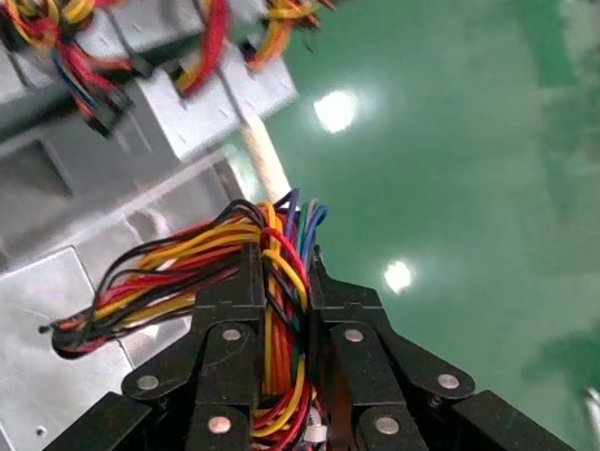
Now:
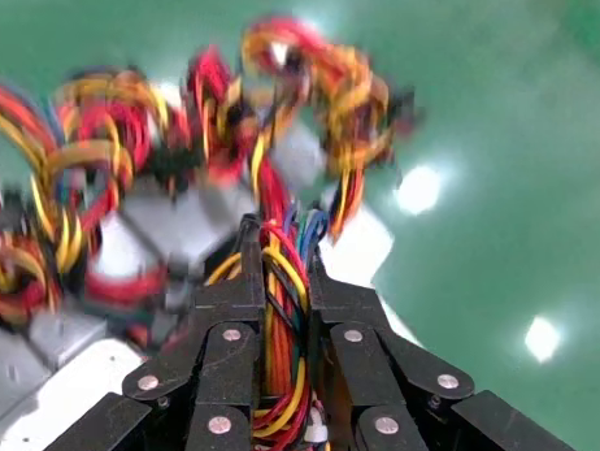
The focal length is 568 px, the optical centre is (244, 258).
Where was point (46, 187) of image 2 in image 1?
out of view
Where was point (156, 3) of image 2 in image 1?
out of view
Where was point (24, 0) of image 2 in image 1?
out of view
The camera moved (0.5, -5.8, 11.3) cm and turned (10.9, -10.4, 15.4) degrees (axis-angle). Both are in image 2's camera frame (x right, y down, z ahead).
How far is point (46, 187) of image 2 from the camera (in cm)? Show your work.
In image 1: out of view, so can't triangulate
Depth ≈ 24.6 cm
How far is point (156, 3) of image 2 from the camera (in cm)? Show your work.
In image 1: out of view, so can't triangulate
Depth ≈ 185.5 cm
